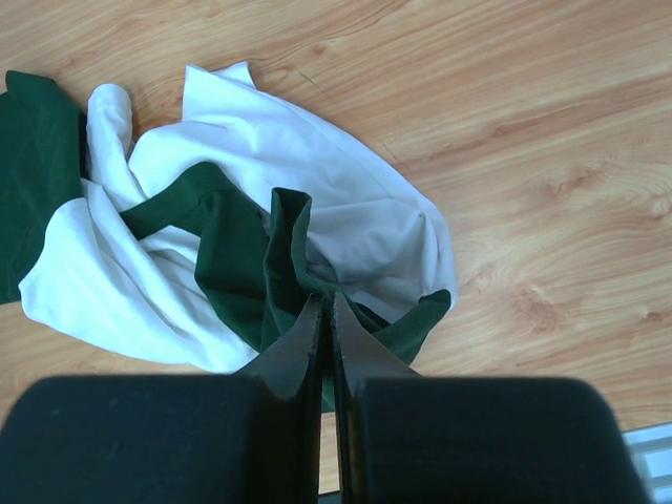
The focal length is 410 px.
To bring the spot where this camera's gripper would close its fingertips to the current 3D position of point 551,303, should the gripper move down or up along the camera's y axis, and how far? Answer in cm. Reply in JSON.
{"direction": "down", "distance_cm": 2.2}

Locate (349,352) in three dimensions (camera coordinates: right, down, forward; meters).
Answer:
(0.004, 0.023, 0.092)

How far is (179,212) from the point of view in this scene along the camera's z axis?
1.028 feet

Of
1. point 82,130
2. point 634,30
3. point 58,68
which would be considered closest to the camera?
point 634,30

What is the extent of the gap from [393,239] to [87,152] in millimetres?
257

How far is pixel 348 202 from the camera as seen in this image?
325 mm

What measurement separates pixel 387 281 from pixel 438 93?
0.504 ft

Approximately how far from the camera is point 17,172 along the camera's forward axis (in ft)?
1.217

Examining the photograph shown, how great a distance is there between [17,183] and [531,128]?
17.73 inches

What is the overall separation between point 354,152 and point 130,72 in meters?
0.213

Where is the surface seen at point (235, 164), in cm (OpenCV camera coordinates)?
(-7.2, -6.4, 30.5)

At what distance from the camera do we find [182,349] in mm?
311

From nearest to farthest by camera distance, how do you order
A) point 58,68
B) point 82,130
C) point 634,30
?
point 634,30 → point 82,130 → point 58,68

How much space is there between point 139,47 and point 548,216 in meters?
0.373

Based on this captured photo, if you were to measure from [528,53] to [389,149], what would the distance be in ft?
0.417

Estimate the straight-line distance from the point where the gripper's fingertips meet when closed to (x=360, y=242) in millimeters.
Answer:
170

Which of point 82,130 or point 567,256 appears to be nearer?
point 567,256

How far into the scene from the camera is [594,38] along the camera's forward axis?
30.0cm

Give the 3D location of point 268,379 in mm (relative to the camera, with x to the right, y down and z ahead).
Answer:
(-12, 24, 76)

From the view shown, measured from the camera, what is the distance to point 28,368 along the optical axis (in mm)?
399

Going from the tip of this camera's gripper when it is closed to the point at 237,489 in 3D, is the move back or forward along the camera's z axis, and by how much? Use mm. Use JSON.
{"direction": "back", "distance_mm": 117}

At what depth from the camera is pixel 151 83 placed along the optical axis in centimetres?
35.5

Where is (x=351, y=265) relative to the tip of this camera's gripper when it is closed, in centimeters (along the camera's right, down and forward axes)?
(1.6, -0.9, 16.9)

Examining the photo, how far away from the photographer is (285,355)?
9.0 centimetres

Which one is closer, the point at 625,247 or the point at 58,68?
the point at 625,247

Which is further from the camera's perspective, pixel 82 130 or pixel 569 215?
pixel 82 130

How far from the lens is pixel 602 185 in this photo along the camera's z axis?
0.308 metres
